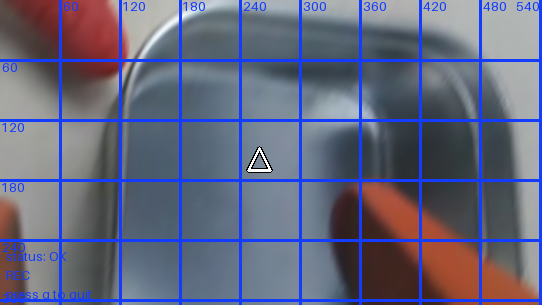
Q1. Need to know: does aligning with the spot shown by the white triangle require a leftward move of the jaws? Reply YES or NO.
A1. NO

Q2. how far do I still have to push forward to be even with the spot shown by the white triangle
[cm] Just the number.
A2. 14.5

